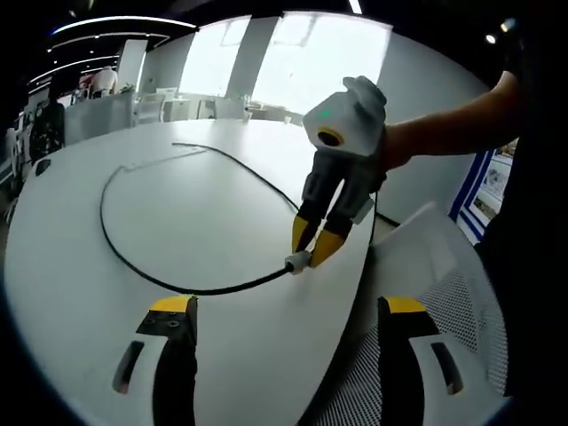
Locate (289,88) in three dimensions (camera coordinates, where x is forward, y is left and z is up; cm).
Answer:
(245.8, -4.1, 199.0)

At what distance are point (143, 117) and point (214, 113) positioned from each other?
72.72 inches

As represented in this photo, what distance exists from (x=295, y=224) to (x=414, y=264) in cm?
22.0

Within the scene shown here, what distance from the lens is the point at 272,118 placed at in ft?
8.994

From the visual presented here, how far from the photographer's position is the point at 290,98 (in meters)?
2.527

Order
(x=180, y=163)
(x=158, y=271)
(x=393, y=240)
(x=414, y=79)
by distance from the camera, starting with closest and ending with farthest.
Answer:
(x=158, y=271)
(x=393, y=240)
(x=180, y=163)
(x=414, y=79)

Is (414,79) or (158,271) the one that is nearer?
(158,271)

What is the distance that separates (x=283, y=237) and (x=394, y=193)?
239.3 cm

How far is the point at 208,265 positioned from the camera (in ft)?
0.766

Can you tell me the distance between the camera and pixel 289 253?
30.1cm

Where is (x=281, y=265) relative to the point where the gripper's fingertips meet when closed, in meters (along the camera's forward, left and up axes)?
(0.158, 0.011, -0.017)

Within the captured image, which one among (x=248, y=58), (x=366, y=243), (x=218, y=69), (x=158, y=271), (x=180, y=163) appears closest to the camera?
(x=158, y=271)

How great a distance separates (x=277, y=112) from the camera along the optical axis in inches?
104.95

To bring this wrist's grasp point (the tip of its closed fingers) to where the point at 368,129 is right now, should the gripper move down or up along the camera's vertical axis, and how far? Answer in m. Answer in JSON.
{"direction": "up", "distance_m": 0.138}

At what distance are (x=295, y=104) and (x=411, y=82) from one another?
175.9cm

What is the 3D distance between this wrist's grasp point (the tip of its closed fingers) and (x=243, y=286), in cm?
11.3

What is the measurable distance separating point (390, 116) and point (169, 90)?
364.9cm

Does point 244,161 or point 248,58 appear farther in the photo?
point 248,58

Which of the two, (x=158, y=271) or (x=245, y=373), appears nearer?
(x=245, y=373)

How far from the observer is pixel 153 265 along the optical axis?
0.652 ft

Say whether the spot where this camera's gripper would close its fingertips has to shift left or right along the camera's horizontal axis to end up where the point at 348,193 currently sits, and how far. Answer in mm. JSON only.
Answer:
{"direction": "right", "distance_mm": 61}

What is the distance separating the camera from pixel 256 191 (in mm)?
439

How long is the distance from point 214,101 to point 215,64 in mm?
2955

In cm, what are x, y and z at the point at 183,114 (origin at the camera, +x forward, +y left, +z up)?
(285.4, 201.4, 196.9)

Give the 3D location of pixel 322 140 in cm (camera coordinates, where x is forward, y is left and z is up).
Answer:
(17.6, -3.5, 7.5)

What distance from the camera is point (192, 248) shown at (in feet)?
0.810

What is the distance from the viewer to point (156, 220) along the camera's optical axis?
0.264 m
